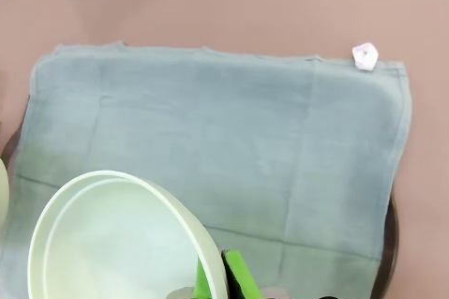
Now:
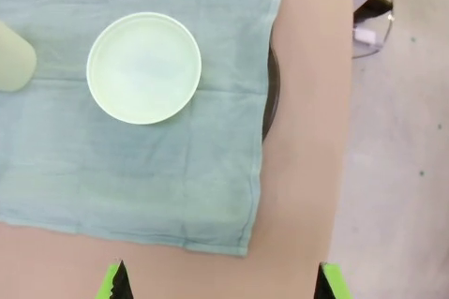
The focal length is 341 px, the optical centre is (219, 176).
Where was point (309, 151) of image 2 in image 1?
out of view
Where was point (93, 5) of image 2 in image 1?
[167, 115]
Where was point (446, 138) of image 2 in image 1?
out of view
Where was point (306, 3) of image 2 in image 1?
[438, 125]
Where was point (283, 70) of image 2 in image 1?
[403, 222]
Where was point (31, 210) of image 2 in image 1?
out of view
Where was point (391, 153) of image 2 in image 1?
out of view
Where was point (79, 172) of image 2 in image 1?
out of view
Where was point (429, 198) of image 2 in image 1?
out of view
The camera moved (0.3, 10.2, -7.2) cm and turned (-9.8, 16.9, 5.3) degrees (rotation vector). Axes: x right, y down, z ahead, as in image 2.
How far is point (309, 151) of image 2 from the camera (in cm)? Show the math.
Same point in image 1: out of view, so can't triangulate
Depth ≈ 38.3 cm
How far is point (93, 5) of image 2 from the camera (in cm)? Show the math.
Same point in image 1: (167, 115)
Lens distortion: too large to triangulate
Depth ≈ 35.0 cm
